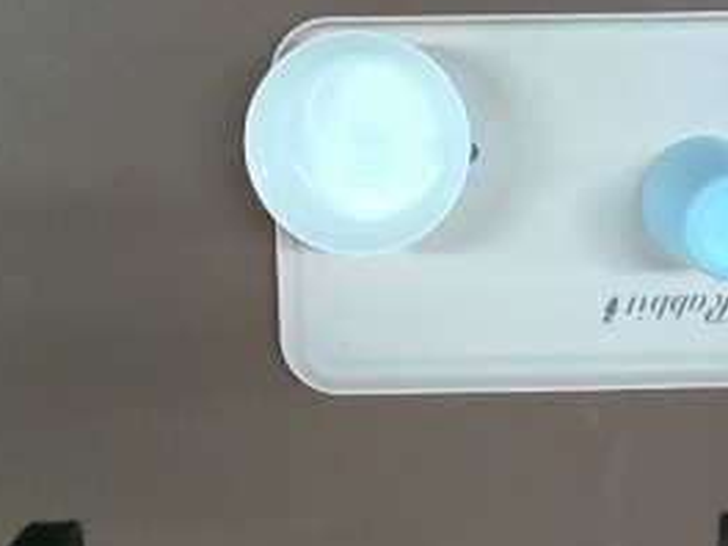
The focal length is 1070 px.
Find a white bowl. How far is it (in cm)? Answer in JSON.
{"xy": [359, 133], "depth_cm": 60.0}
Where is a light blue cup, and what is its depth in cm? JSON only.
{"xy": [715, 210], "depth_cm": 52.0}
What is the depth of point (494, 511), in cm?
64.3
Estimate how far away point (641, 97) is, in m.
0.62
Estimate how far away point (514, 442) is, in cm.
63.9
